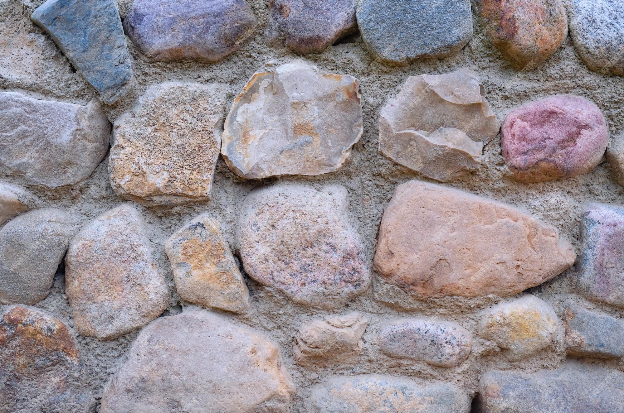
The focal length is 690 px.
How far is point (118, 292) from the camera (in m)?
0.864
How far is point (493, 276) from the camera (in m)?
0.870
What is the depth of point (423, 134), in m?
0.863
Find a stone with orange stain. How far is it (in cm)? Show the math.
Pixel: (292, 123)
Opposite edges: (221, 149), (359, 99)
Size in the image = sqrt((359 - 221)^2 + (149 - 99)^2) = 147 px
Physical size ≈ 18.5 cm
Depth = focal length * physical size / size in the image = 690 * 18.5 / 147 = 86.8 cm
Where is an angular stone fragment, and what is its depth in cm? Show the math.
Pixel: (464, 244)
Opposite edges: (380, 233), (572, 259)
Size in the image = sqrt((572 - 380)^2 + (259 - 233)^2) = 194 px
Physical size ≈ 24.5 cm
Depth = focal length * physical size / size in the image = 690 * 24.5 / 194 = 87.1 cm
